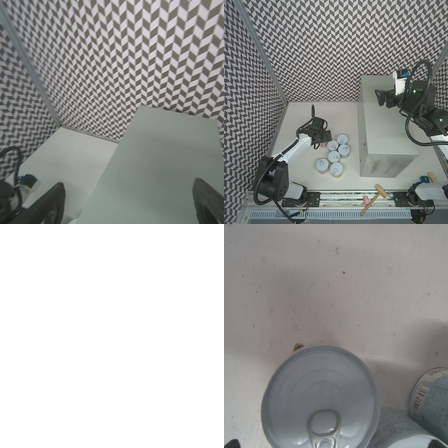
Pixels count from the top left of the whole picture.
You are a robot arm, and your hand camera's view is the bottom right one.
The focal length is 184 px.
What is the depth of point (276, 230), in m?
0.17
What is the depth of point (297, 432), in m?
0.11
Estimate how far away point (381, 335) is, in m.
0.19
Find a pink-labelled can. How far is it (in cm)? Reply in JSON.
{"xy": [320, 406], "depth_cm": 11.6}
